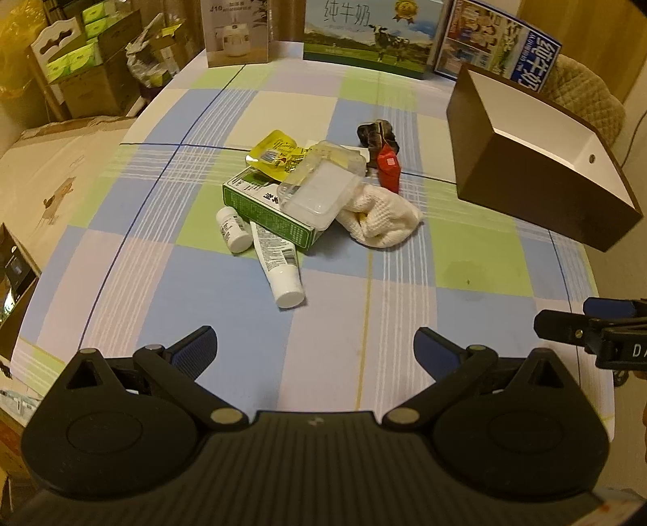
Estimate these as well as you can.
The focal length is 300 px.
The arm nudges the white squeeze tube directly toward the red packet at <388, 168>. In which image direction does the white squeeze tube move, left or right?

Right.

Printed on a clear overhead transparency and flipped over, which side of the yellow foil pouch would the red packet at <388, 168> show up on, left or right?

Left.

Scanning the photo from the right edge inward, does the yellow foil pouch show up earlier than the dark crumpled wrapper?

No.

After applying np.flipud to the image, which would appear higher, the small white pill bottle at <232, 229> or the dark crumpled wrapper?

The small white pill bottle.

